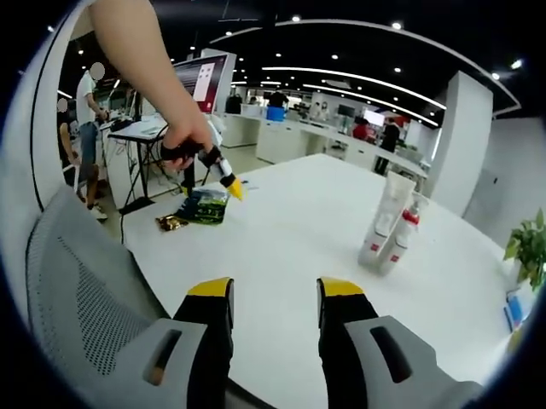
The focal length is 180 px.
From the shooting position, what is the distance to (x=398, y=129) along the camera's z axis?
128.73 inches

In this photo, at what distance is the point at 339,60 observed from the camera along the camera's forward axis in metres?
3.242

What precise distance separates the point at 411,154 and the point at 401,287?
3.929 m

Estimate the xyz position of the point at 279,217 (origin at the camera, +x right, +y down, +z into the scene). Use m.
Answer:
(0.011, 0.040, 0.431)

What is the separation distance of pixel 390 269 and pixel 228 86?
5.009m

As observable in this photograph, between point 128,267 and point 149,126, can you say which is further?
point 149,126

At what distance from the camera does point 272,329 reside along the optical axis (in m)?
0.195

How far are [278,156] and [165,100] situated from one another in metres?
2.849

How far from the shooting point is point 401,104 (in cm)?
403.9

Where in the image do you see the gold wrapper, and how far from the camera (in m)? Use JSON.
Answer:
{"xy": [171, 223], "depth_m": 0.333}

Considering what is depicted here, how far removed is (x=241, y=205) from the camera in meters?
0.448

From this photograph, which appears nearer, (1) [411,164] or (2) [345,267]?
(2) [345,267]

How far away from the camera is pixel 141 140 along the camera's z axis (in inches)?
12.93

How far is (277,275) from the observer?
0.280 metres

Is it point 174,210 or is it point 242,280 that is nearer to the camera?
point 242,280

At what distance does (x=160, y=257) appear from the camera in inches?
10.17

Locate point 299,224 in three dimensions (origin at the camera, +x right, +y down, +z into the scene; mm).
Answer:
(57, 55, 419)

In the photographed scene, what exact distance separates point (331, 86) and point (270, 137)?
3693mm

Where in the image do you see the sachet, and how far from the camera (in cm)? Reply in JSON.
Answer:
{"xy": [205, 206], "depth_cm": 41.2}
